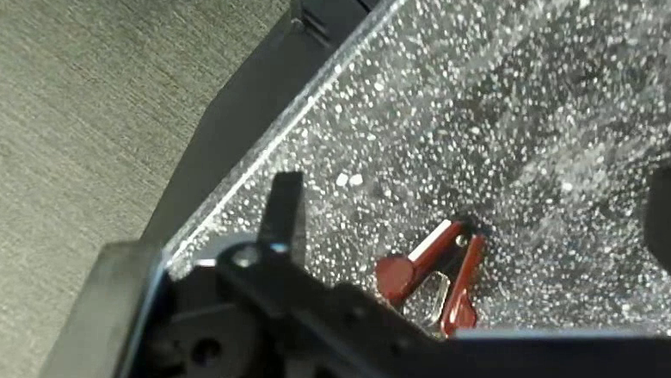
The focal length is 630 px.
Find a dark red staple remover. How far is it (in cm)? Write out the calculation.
Location: (448, 252)
Edge pixels: (375, 267), (472, 279)
Span in the image = sqrt((472 - 375)**2 + (279 - 267)**2) = 98 px
Physical span ~ 5.0 cm
Depth = focal length * physical span / span in the image = 630 * 5.0 / 98 = 32.1 cm
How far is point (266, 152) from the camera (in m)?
0.310
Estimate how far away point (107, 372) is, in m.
0.085
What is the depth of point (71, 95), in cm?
114.7
